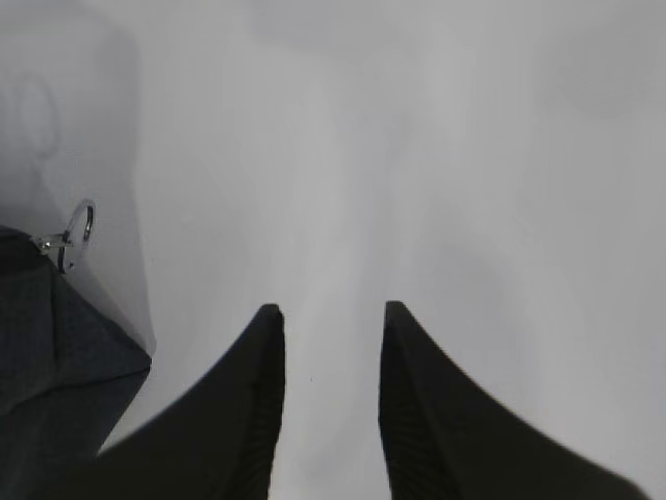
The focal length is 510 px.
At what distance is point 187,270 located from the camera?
271mm

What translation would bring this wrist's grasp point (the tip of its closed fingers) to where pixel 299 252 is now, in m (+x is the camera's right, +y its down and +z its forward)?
(-0.019, -0.014, 0.159)

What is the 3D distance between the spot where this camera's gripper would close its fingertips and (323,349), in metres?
0.165

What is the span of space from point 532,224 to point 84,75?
0.257 m

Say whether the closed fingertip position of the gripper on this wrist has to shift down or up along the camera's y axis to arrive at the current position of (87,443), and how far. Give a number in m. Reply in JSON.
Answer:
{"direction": "down", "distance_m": 0.071}

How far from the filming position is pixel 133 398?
0.263m

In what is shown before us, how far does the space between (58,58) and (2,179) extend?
2.64 inches

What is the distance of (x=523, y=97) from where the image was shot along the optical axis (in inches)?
11.80

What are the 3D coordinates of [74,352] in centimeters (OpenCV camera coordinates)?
(-9.9, 4.6, 19.5)

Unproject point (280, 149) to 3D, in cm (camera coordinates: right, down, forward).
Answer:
(-3.0, -4.5, 27.8)

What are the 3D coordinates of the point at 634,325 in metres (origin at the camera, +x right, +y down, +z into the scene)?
(0.180, 0.057, 0.310)

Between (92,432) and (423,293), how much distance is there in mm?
179

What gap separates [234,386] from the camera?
8.3 centimetres

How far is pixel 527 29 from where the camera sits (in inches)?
11.81

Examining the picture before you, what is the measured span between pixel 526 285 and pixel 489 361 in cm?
4.9

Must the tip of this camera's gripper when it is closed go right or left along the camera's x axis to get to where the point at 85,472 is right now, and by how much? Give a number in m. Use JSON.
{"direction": "left", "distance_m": 0.028}

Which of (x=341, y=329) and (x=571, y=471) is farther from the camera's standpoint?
(x=341, y=329)

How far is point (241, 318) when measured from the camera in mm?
275

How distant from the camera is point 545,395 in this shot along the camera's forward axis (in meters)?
0.301

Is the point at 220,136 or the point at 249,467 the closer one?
the point at 249,467

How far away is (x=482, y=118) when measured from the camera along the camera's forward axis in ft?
0.971

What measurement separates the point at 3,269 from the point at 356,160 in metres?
0.179

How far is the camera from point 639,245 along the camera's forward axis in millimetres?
311

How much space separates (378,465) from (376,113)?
196 millimetres

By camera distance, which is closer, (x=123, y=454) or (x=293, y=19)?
(x=123, y=454)
